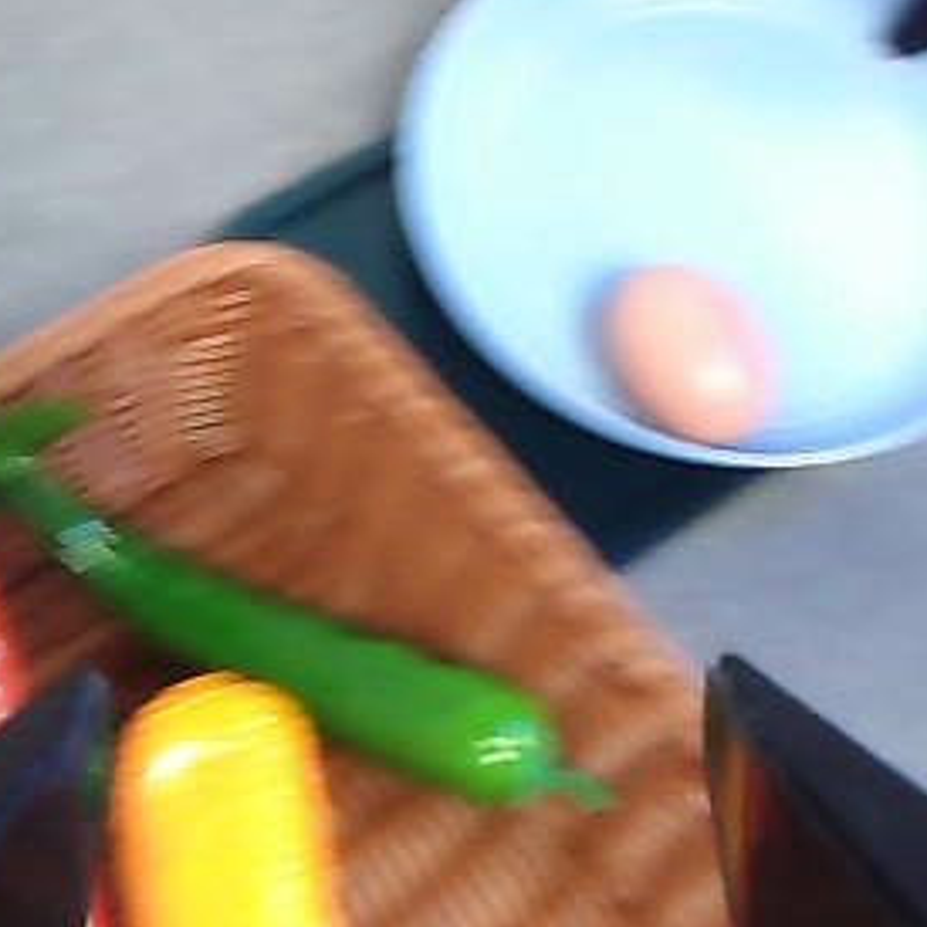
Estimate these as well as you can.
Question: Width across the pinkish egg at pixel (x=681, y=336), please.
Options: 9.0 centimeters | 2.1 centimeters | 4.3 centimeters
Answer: 4.3 centimeters

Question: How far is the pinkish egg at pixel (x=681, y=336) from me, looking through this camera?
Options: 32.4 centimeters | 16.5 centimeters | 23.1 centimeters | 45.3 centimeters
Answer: 45.3 centimeters

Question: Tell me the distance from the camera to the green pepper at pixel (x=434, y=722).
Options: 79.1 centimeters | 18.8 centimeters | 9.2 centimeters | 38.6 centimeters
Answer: 38.6 centimeters

